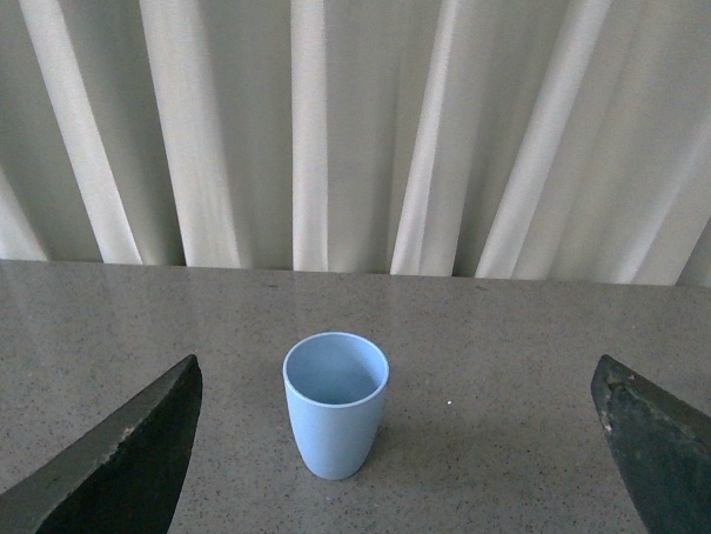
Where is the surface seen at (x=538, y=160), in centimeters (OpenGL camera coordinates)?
(21.0, 12.2, -54.1)

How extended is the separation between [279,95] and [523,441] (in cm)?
45.3

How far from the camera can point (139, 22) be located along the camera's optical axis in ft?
1.668

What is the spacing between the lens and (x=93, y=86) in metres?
0.508

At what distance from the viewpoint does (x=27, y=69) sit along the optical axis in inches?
21.08

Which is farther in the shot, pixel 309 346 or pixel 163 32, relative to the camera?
pixel 163 32

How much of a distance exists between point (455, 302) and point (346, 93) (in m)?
0.285

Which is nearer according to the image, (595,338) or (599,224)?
(595,338)

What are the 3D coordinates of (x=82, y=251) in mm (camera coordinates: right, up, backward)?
(-399, 23, -677)

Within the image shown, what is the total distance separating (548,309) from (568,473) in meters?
0.245

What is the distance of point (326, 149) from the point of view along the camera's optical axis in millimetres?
539

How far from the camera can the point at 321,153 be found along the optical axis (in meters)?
0.542

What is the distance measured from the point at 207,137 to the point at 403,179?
0.799 ft

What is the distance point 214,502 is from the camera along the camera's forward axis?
1.171ft

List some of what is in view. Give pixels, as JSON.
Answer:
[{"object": "blue cup", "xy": [335, 404]}]

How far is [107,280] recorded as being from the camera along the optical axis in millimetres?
613

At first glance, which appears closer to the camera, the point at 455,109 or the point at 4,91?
the point at 455,109

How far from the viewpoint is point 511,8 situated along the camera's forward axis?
50.1 centimetres
